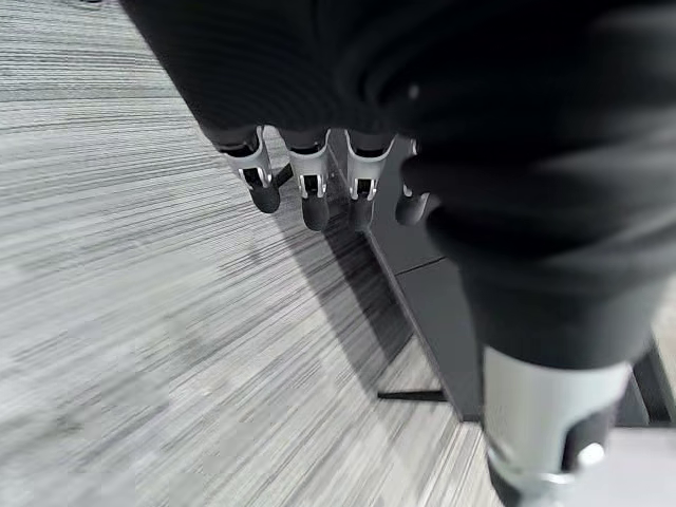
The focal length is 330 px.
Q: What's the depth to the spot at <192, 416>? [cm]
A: Roughly 58.6 cm.
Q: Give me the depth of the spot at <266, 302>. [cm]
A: Roughly 74.9 cm.
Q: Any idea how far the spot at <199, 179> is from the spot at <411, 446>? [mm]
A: Roughly 935 mm.
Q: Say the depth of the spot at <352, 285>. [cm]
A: Roughly 97.0 cm.
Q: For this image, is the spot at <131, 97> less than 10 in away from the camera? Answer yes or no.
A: No.
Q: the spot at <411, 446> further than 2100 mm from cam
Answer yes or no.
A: No.
